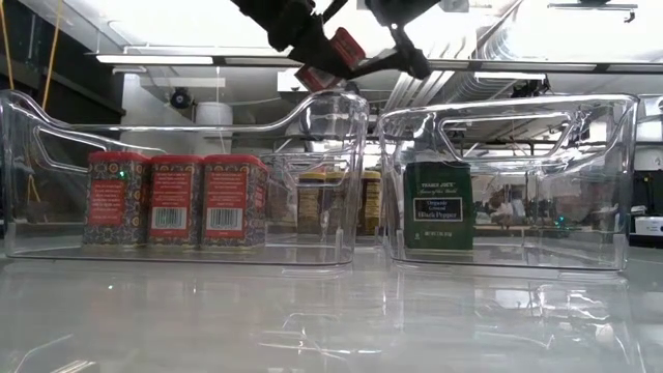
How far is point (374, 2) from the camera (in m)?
0.41
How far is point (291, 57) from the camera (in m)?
0.38
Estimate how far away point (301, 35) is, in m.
0.37
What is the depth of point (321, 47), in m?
0.39
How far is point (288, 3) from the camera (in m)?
0.33
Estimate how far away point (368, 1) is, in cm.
47.3
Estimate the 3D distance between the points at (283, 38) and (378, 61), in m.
0.13
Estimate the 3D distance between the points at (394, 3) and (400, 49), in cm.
5.2
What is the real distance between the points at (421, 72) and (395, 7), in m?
0.08
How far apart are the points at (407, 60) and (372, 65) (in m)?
0.05
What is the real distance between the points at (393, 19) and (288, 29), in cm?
14.1
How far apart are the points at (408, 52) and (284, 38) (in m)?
0.18
